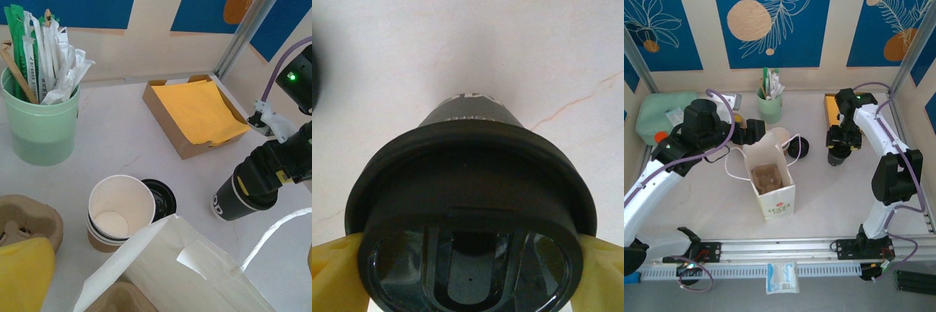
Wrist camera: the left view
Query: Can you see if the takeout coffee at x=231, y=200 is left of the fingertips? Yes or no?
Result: no
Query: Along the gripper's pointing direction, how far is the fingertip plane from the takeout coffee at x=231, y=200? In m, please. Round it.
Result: 0.30
